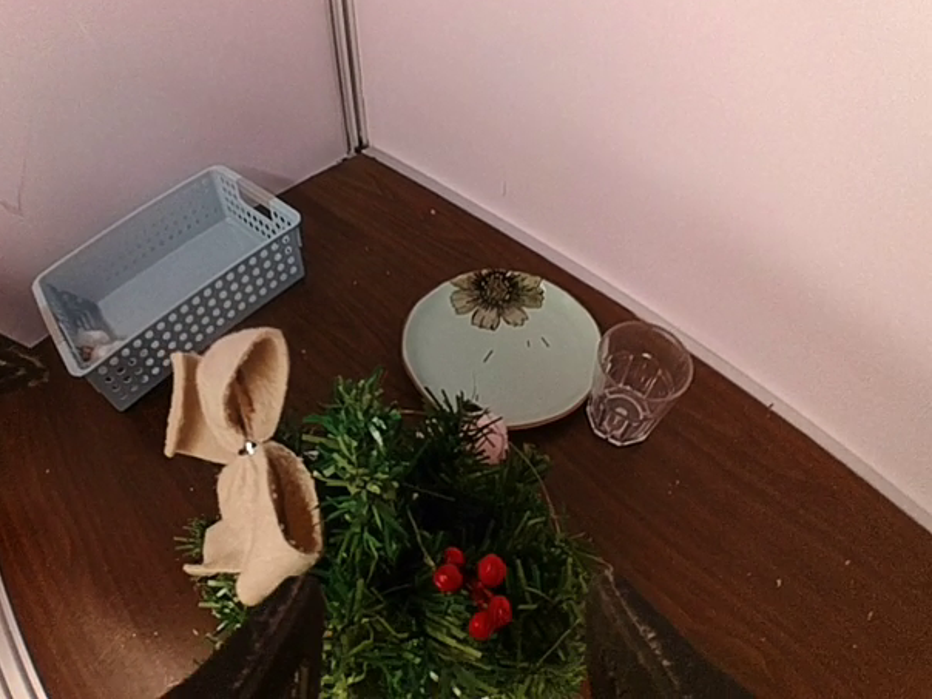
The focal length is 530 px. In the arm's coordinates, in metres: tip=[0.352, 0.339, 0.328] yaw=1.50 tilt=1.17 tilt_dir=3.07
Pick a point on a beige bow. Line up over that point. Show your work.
Beige bow: pixel (264, 537)
Spot straight below the gripper: (455, 644)
Gap right in the picture: about -0.056 m
Gap up in the picture: about 0.028 m
Picture right, in the arm's axes = (cos(yaw), sin(yaw)) = (cos(1.50), sin(1.50)) = (0.071, 0.997)
Picture up, in the arm's axes = (-sin(yaw), cos(yaw)) = (-0.997, 0.071)
Move = gap right * picture right + gap up * picture up = -0.056 * (0.071, 0.997) + 0.028 * (-0.997, 0.071) = (-0.032, -0.054) m
Target = tip + move = (0.352, 0.339) + (-0.032, -0.054) = (0.320, 0.285) m
Distance to move = sqrt((-0.032)^2 + (-0.054)^2) = 0.063 m
Already lined up (within 0.02 m)? 0.063 >= 0.02, so no
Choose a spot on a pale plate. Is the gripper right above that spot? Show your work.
Pale plate: pixel (528, 374)
Spot straight below the gripper: (455, 644)
Gap right in the picture: about 0.073 m
Gap up in the picture: about 0.287 m
Picture right, in the arm's axes = (cos(yaw), sin(yaw)) = (cos(1.50), sin(1.50)) = (0.071, 0.997)
Picture up, in the arm's axes = (-sin(yaw), cos(yaw)) = (-0.997, 0.071)
Move = gap right * picture right + gap up * picture up = 0.073 * (0.071, 0.997) + 0.287 * (-0.997, 0.071) = (-0.281, 0.093) m
Target = tip + move = (0.352, 0.339) + (-0.281, 0.093) = (0.071, 0.432) m
Distance to move = sqrt((-0.281)^2 + 0.093^2) = 0.296 m
Lined up (within 0.02 m)? 0.296 >= 0.02, so no
